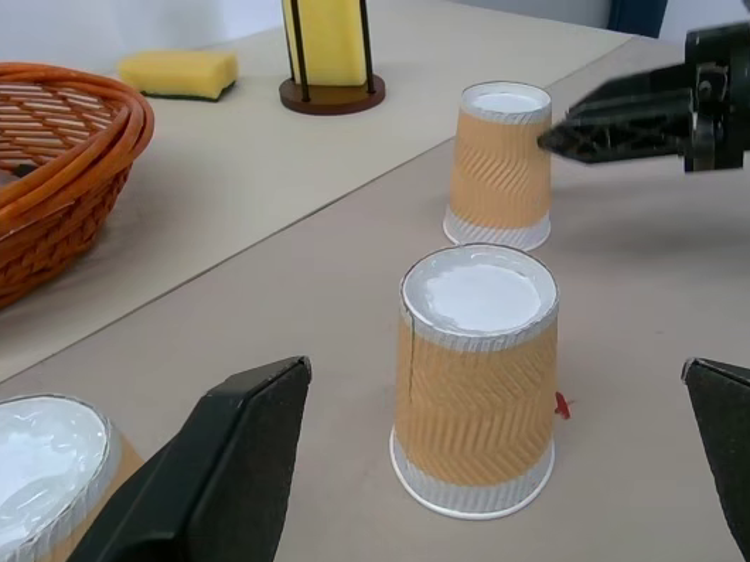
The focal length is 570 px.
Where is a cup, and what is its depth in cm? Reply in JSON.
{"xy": [476, 354], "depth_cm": 17.0}
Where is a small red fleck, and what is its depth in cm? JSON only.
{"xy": [565, 414], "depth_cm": 25.0}
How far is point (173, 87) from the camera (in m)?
0.532
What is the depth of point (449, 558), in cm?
20.1
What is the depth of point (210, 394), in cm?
7.8
